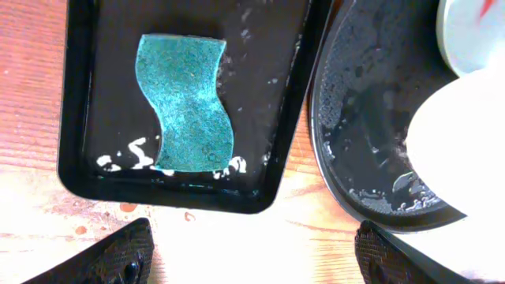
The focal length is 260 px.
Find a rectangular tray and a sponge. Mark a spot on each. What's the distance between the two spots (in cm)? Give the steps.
Rectangular tray: pixel (79, 158), depth ≈ 22.4 cm
Sponge: pixel (185, 102), depth ≈ 23.5 cm
Offset in the image plane ≈ 10.5 cm
Depth offset = 23.5 − 22.4 = 1.1 cm
Distance = √(offset in the image plane² + depth offset²) = √(10.5² + 1.1²) = 10.6 cm
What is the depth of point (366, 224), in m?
0.09
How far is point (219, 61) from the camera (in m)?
0.24
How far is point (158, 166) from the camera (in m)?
0.25
